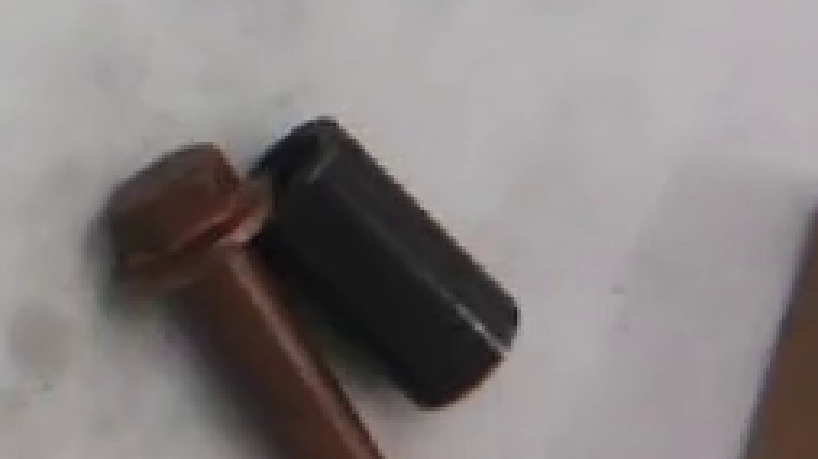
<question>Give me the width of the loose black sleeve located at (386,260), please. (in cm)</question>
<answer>Somewhere near 1.7 centimetres.</answer>
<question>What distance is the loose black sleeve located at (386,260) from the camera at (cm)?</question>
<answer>Estimated at 18.2 centimetres.</answer>
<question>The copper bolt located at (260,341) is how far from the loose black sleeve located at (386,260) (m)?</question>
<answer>I get 0.017 metres.</answer>
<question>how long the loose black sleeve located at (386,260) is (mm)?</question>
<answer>I make the loose black sleeve located at (386,260) about 37 millimetres.</answer>
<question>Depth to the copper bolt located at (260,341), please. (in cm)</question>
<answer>I'd estimate 17.8 centimetres.</answer>
